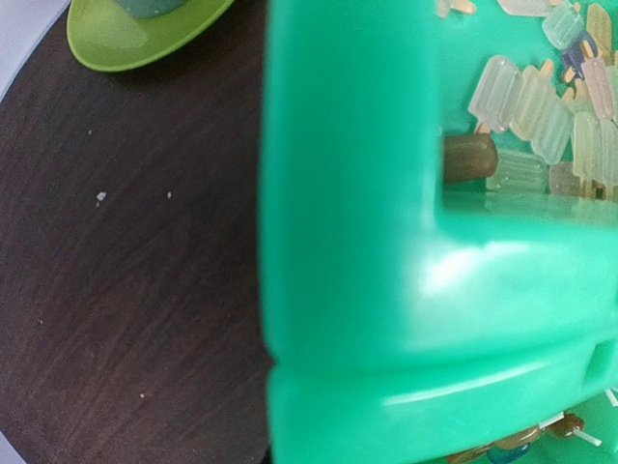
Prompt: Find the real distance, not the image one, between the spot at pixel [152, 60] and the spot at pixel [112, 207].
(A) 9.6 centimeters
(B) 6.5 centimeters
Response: A

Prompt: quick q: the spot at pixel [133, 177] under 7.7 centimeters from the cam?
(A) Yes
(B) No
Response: B

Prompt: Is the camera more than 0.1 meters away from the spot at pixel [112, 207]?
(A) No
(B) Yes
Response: B

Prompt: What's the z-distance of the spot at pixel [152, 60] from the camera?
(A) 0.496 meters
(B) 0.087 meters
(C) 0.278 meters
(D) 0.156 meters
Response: D

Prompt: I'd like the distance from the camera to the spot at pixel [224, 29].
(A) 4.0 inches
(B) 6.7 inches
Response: B

